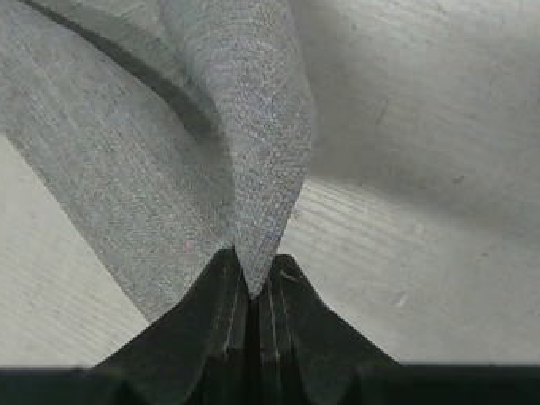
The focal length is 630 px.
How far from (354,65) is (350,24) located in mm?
15

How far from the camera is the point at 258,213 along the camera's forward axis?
0.155 m

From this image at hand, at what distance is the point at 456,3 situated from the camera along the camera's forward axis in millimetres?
206

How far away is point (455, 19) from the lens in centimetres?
20.8

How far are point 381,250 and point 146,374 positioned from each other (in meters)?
0.169

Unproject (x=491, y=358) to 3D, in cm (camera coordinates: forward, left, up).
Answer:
(23.5, -8.2, -5.7)

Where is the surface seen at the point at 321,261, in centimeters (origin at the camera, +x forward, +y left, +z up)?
(24.5, -2.0, -2.3)

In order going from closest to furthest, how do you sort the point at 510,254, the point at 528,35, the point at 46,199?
1. the point at 528,35
2. the point at 510,254
3. the point at 46,199

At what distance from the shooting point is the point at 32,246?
0.941 feet

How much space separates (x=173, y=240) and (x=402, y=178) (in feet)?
0.279

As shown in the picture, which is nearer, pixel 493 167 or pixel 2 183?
pixel 493 167

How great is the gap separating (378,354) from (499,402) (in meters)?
0.053

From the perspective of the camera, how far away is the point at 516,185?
21.6 centimetres

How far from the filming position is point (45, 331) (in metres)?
0.297

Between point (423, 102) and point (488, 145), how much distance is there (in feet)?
0.087

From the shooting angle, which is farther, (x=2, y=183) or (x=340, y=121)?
(x=2, y=183)

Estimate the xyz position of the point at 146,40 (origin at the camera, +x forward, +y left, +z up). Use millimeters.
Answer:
(237, 47, 63)

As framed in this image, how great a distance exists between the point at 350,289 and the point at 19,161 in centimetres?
15.5

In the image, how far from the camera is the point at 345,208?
236mm

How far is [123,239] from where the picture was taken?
23.4cm

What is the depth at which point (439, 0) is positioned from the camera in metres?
0.208

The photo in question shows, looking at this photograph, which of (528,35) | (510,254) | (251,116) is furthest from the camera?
(510,254)
